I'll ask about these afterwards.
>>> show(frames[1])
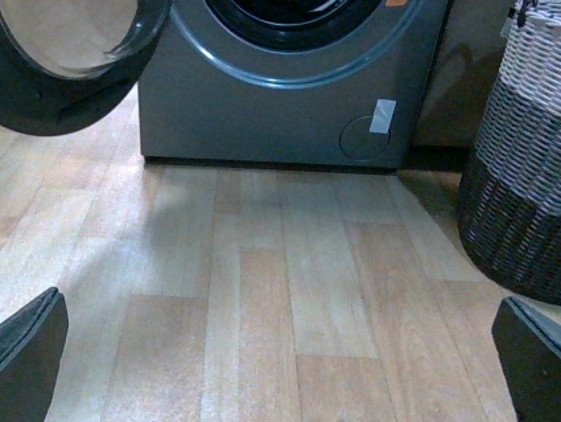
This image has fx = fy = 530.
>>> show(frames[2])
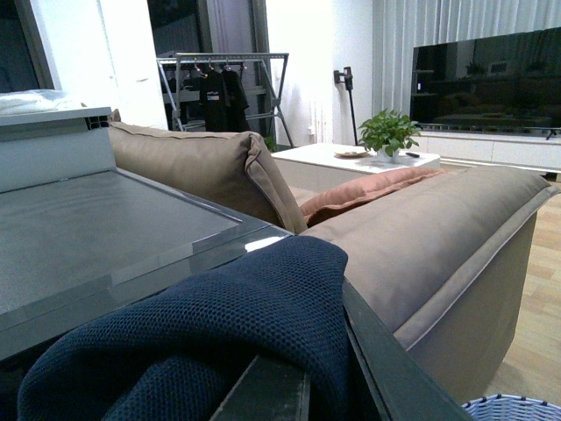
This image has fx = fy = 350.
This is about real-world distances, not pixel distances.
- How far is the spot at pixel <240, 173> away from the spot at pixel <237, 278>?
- 0.625 m
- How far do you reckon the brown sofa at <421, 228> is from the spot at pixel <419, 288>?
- 0.132 m
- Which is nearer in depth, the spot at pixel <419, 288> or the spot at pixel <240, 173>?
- the spot at pixel <419, 288>
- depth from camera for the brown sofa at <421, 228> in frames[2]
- 0.613 m
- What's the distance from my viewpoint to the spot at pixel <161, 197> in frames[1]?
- 1.105 m
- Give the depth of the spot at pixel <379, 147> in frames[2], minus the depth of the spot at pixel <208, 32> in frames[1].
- 1.533 m
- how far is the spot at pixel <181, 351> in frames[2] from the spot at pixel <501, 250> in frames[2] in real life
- 0.877 m
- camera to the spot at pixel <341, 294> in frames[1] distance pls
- 0.928 m
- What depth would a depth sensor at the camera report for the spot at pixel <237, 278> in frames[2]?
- 0.079 m
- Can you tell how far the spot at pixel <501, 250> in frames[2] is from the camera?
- 0.778 m
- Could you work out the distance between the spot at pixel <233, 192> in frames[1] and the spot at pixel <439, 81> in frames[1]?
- 0.476 m
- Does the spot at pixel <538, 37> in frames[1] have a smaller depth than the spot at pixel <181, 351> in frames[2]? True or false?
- false
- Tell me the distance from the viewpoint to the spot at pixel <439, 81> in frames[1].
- 1.072 m
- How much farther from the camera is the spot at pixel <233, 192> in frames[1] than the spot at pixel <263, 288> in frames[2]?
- 1.089 m
